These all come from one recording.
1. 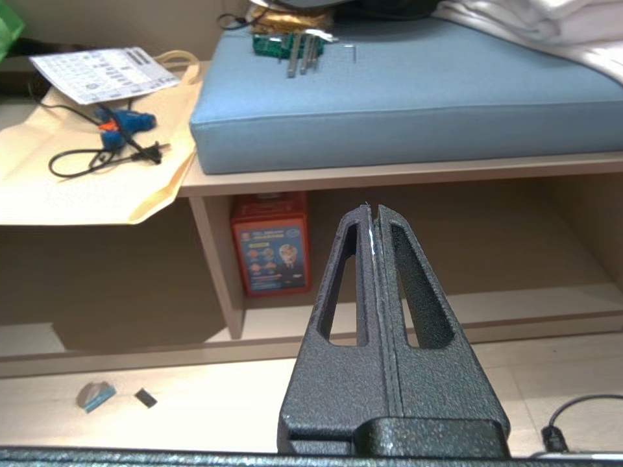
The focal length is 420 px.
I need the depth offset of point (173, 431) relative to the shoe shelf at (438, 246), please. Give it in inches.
-8.1 inches.
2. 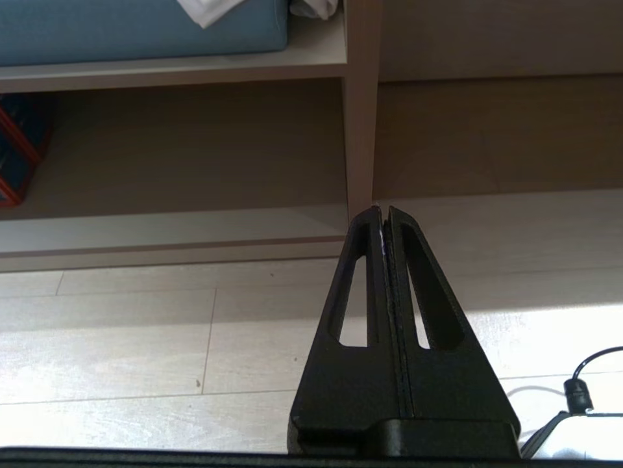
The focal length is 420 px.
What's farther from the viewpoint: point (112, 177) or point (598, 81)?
Point (598, 81).
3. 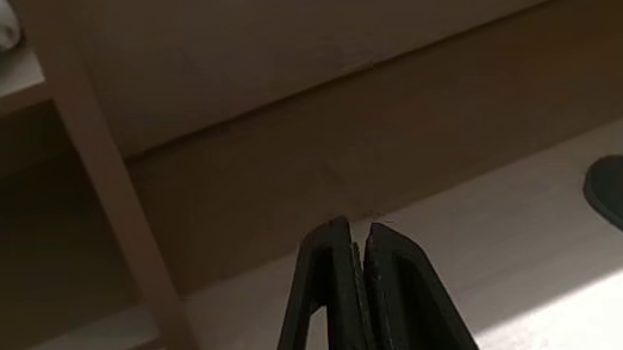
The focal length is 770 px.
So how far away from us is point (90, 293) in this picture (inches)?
39.2 inches.
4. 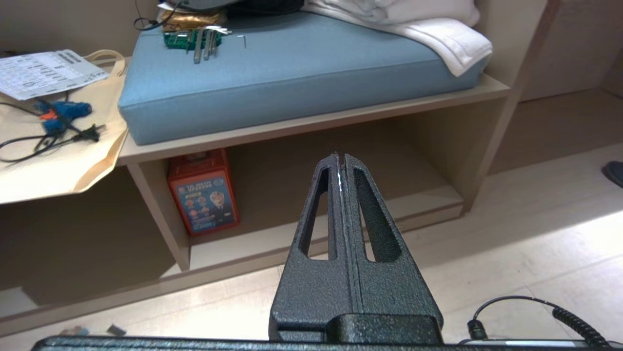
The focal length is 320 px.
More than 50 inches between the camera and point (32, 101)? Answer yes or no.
No.
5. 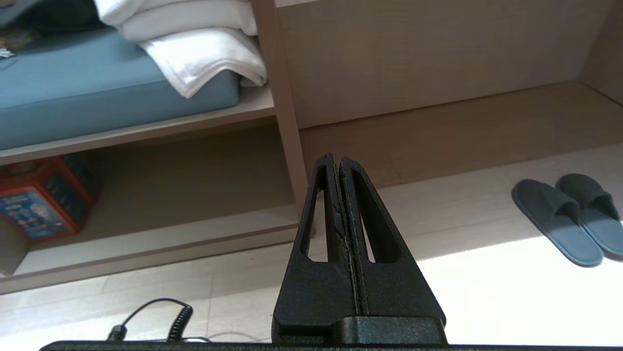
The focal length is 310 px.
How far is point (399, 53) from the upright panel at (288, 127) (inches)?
26.5 inches.
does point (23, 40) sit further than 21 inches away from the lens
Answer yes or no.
Yes.
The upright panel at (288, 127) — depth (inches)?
25.1 inches.
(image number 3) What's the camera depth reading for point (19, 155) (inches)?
48.6 inches.
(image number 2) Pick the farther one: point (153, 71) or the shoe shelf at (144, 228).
The shoe shelf at (144, 228).
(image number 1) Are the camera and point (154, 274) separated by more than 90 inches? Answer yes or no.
No.
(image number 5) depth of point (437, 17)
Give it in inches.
41.0 inches.
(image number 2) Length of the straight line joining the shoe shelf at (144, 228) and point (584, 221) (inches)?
34.3 inches.
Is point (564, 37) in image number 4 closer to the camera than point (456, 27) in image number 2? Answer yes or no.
No.
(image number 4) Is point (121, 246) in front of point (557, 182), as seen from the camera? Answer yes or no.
Yes.
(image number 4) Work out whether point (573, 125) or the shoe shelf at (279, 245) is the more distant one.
Point (573, 125).
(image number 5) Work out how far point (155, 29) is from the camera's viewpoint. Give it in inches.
23.7 inches.
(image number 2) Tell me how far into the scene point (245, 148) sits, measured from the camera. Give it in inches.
35.6 inches.
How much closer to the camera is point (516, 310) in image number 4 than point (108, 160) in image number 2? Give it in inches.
6.4 inches.
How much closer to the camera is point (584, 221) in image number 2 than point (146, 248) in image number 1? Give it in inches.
7.1 inches.
